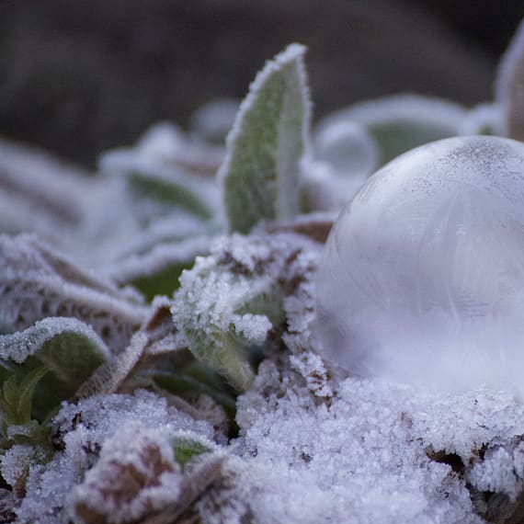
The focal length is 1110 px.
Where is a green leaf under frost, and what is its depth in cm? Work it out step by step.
Pixel: (267, 143)
Endpoints: (245, 232), (291, 44)
Apparent size = √((291 - 245)² + (232 - 44)²) = 194 px
Physical size ≈ 4.6 cm
Distance from the camera = focal length · physical size / apparent size = 1110 · 4.6 / 194 = 26.3 cm
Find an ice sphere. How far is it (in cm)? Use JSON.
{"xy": [471, 271], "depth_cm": 21.1}
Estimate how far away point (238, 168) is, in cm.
26.3
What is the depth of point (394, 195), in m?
0.218
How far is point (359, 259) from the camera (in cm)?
21.7
